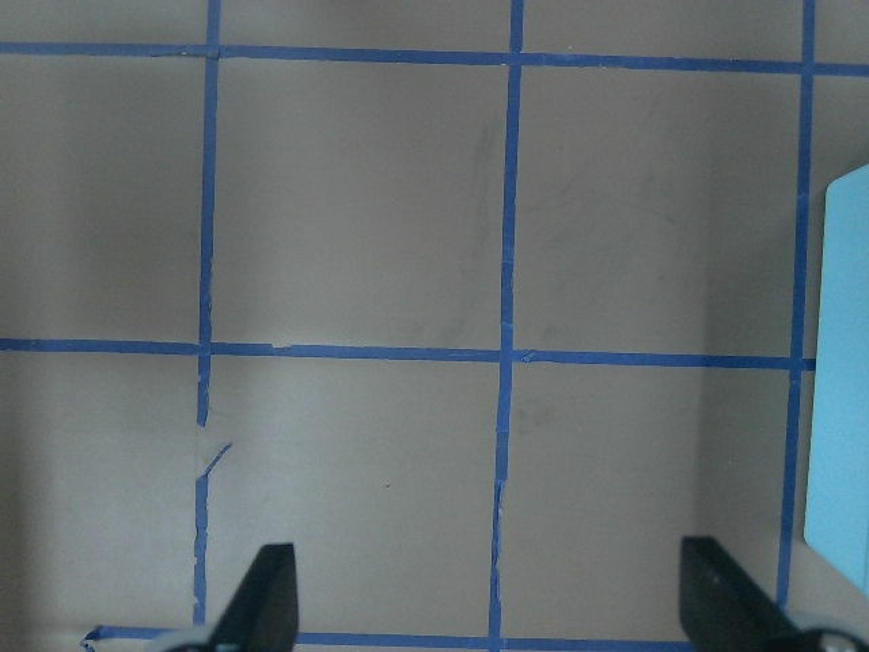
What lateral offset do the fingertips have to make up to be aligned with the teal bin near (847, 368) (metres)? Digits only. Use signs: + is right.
0.296
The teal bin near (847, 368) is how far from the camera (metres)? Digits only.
0.471
